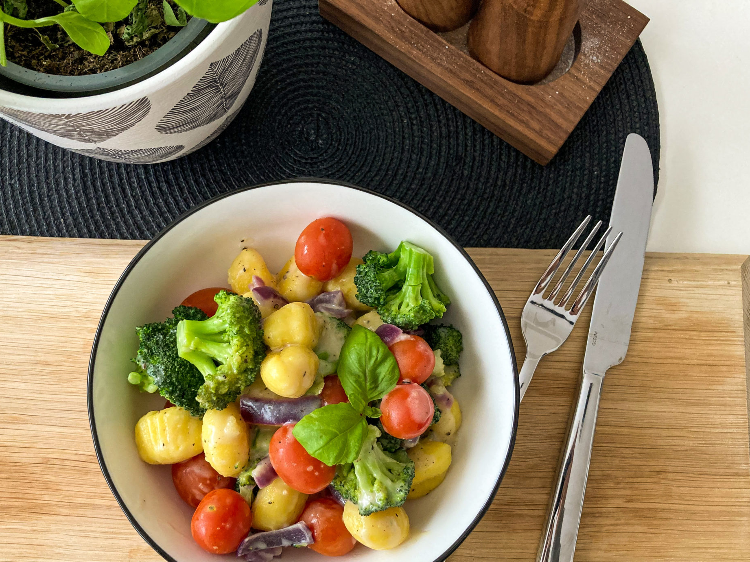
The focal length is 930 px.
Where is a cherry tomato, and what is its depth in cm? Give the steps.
Pixel: (297, 463)
Edges: (272, 436), (322, 489)
Apparent size = sqrt((322 - 272)**2 + (489 - 436)**2) = 73 px
Actual size ~ 3.1 cm
Depth = focal length * actual size / apparent size = 930 * 3.1 / 73 = 39.5 cm
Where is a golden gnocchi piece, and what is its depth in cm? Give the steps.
Pixel: (226, 440)
Edges: (222, 410), (230, 476)
Apparent size = sqrt((230 - 222)**2 + (476 - 410)**2) = 66 px
Actual size ~ 3.0 cm
Depth = focal length * actual size / apparent size = 930 * 3.0 / 66 = 42.3 cm
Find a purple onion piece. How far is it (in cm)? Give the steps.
Pixel: (276, 409)
Edges: (239, 410), (322, 404)
Apparent size = sqrt((322 - 239)**2 + (410 - 404)**2) = 83 px
Actual size ~ 3.8 cm
Depth = focal length * actual size / apparent size = 930 * 3.8 / 83 = 42.6 cm
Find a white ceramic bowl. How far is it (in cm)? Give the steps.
Pixel: (275, 240)
Edges: (141, 250), (465, 536)
Apparent size = sqrt((465 - 141)**2 + (536 - 250)**2) = 432 px
Actual size ~ 20.1 cm
Depth = focal length * actual size / apparent size = 930 * 20.1 / 432 = 43.3 cm
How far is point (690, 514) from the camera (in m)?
0.475
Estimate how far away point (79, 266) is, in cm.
48.6
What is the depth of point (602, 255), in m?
0.486
